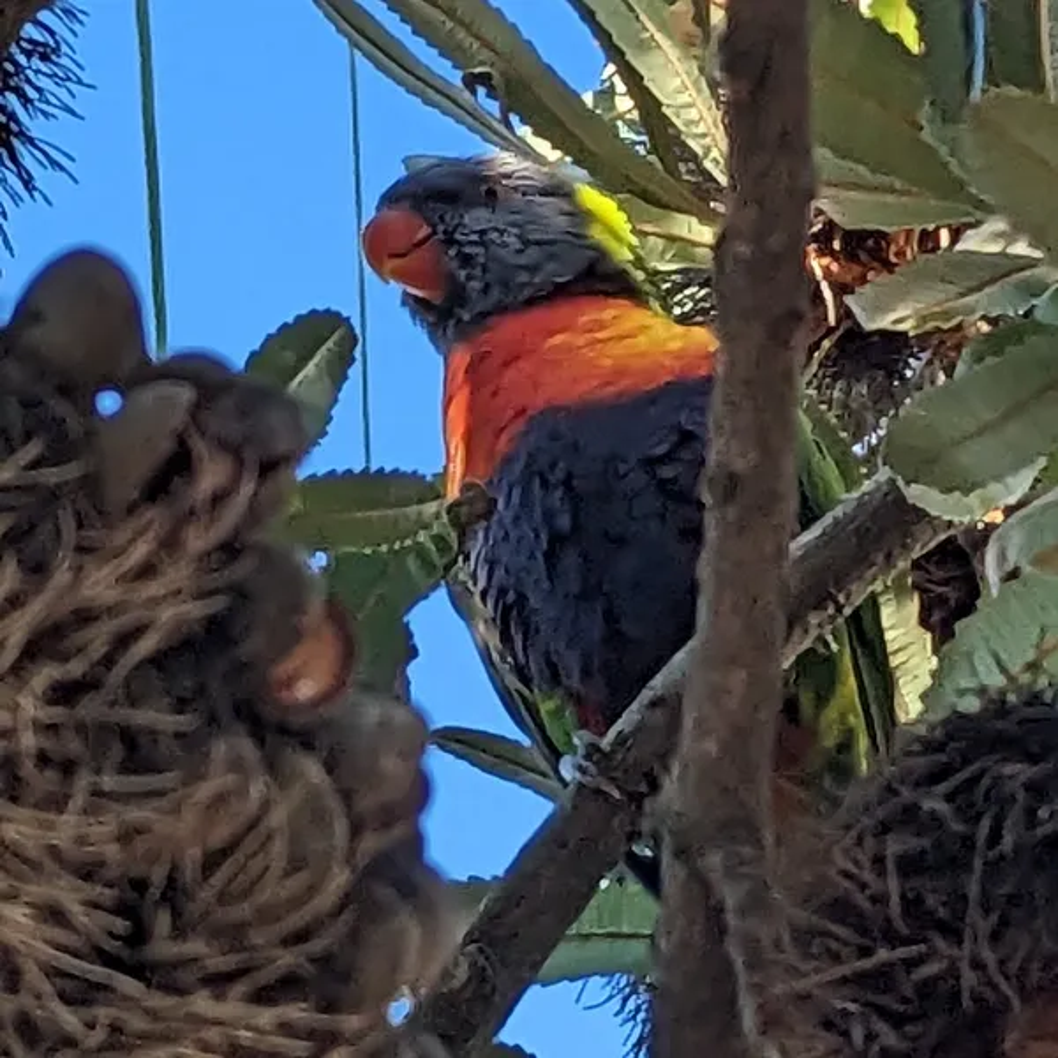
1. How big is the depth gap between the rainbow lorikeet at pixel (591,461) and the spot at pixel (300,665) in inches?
14.8 in.
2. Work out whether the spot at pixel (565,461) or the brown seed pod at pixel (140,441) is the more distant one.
The spot at pixel (565,461) is further.
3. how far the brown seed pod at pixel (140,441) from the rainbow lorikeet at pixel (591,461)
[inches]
My estimate is 15.4 in.
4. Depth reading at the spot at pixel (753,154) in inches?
I'd say 18.3 in.
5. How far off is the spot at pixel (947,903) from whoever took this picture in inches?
Its depth is about 21.1 in.
